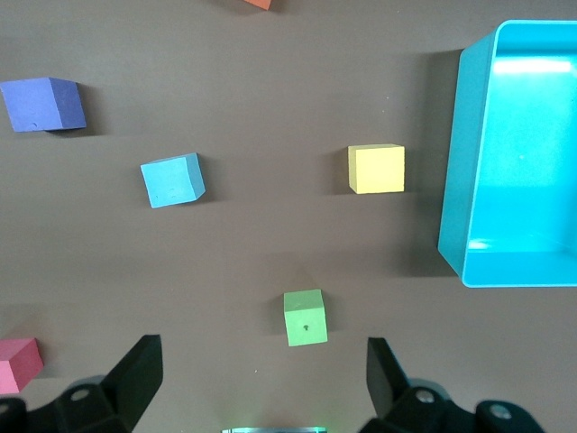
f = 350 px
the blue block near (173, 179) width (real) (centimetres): 7.7
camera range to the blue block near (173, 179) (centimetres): 45.9
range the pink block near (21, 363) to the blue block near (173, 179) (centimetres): 40.6
